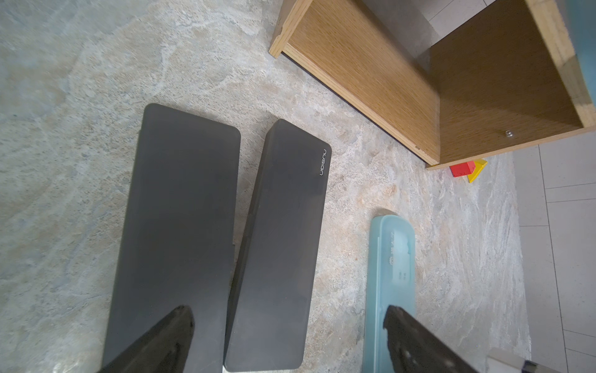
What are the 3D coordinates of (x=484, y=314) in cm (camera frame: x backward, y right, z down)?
(-39.7, 37.1, 21.2)

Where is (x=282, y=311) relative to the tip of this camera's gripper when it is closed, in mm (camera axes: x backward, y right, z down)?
(-79, -7, 40)

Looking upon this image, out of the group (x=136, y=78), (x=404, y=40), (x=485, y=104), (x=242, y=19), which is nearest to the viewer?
(x=136, y=78)

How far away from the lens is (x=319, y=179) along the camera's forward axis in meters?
0.207

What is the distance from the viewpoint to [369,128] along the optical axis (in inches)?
11.57

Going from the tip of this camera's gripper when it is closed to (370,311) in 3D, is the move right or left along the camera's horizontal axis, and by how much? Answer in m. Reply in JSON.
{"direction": "right", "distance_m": 0.091}

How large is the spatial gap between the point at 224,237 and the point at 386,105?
0.865ft

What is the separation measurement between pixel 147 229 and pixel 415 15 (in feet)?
1.847

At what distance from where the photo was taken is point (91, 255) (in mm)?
136

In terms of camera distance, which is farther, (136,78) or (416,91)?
(416,91)

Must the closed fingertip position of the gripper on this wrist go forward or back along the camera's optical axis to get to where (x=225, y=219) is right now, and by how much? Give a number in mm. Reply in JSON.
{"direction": "forward", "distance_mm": 63}

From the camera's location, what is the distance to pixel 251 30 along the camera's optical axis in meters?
0.217

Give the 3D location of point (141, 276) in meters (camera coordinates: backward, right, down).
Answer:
(-0.130, -0.093, 0.047)

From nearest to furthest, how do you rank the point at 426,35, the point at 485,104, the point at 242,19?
the point at 242,19
the point at 485,104
the point at 426,35

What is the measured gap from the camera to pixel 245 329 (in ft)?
0.520

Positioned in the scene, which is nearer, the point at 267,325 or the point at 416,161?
the point at 267,325

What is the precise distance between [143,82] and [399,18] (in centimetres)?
43.8

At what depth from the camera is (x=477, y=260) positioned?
1.354 feet

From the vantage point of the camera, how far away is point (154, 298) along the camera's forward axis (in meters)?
0.131

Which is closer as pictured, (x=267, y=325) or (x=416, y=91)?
(x=267, y=325)

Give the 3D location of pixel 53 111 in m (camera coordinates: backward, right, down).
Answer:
(-0.136, -0.154, -0.051)

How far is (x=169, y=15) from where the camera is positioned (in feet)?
0.588

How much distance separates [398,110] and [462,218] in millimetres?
257

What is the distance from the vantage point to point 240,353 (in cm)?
15.4

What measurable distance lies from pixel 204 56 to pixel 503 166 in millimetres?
745

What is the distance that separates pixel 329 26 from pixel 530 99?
26.4cm

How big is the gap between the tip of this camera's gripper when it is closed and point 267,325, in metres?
0.088
